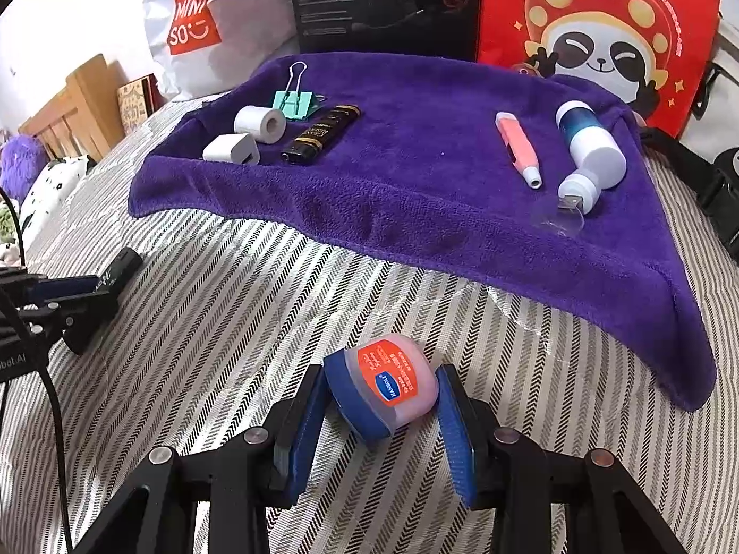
<question>Mirror this picture across its horizontal midline: is the pink tube at column 526, row 160 now right or left of centre?</question>
<answer>right</answer>
<question>Cutting a strip off one side of this photo to lose the green binder clip at column 296, row 105 but keep the pink tube at column 526, row 160, which side should I cut, left or right?</question>
<answer>left</answer>
<question>If they were matching objects, which would take up more pixels in this wrist-camera shot, the pink tube at column 526, row 160 or the blue lid at column 364, row 422?</question>
<answer>the blue lid</answer>
